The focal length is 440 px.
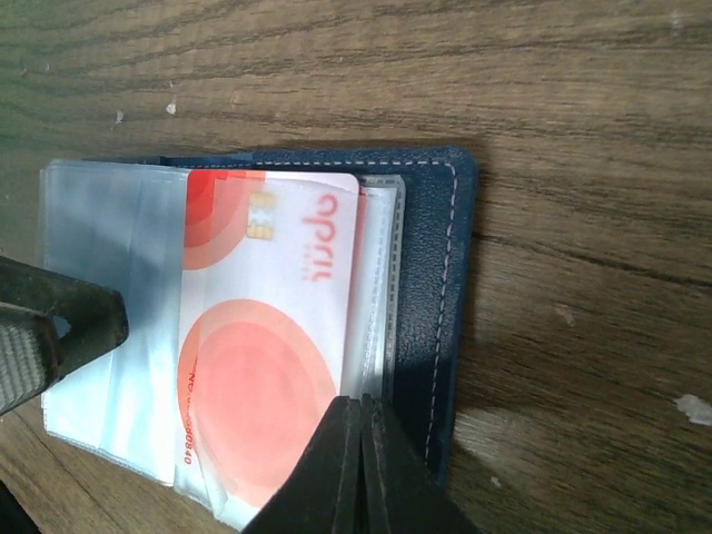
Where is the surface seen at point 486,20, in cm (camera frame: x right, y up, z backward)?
(2.7, 4.9, -8.6)

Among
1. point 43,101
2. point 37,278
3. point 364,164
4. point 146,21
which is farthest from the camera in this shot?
point 43,101

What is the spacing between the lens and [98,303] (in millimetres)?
118

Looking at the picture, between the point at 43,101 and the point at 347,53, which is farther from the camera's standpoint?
the point at 43,101

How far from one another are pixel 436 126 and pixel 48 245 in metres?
0.141

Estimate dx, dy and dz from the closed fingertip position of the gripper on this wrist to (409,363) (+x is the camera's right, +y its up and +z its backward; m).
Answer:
(0.010, 0.015, 0.005)

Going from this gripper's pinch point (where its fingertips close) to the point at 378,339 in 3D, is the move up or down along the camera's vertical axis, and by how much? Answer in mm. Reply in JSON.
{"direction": "up", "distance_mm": 19}

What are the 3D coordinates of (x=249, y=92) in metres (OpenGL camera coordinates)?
(-0.030, 0.050, -0.123)

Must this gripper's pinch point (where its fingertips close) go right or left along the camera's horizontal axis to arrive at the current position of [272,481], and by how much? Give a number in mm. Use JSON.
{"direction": "left", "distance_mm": 22}

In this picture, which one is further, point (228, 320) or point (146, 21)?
point (146, 21)

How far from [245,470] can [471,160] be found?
92 mm

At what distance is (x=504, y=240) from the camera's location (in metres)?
0.085

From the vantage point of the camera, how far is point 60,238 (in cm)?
15.0

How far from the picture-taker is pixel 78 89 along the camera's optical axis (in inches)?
7.05

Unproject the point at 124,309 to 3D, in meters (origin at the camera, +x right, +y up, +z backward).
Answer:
(-0.065, -0.012, -0.121)

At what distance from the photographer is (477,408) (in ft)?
0.290

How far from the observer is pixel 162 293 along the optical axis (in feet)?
0.417

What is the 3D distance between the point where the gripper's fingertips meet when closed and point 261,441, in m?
0.028

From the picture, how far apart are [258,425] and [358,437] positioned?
0.135 ft

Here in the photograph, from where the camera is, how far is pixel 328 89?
4.24 inches

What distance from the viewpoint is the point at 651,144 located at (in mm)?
71

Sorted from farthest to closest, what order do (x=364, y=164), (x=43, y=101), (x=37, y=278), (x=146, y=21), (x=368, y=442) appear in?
1. (x=43, y=101)
2. (x=146, y=21)
3. (x=37, y=278)
4. (x=364, y=164)
5. (x=368, y=442)

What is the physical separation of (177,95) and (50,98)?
0.315 ft

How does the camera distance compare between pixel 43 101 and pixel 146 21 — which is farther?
pixel 43 101

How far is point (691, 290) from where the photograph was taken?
69mm

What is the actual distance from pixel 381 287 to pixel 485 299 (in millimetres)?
21
